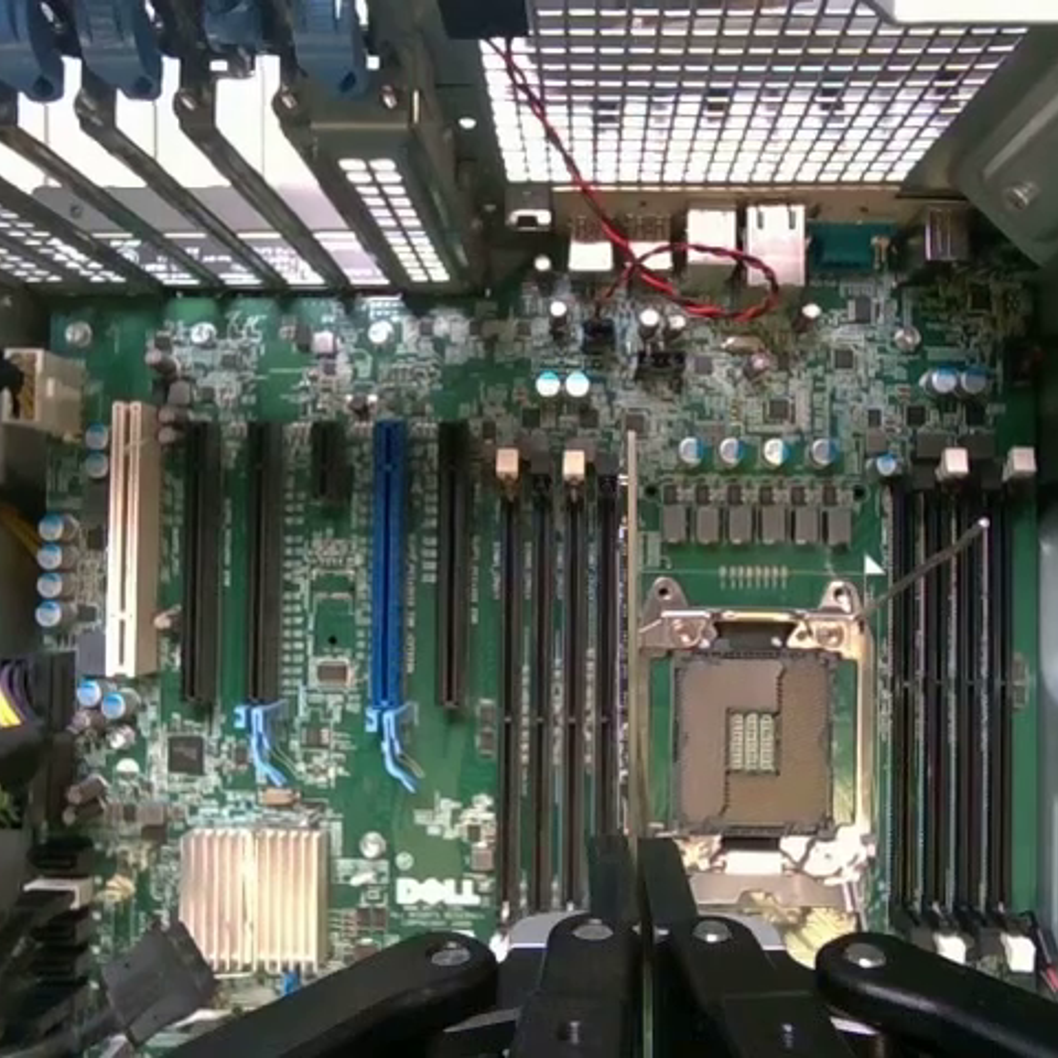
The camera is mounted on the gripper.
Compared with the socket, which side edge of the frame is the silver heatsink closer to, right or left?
Left.

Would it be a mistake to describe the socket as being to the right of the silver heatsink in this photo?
No.

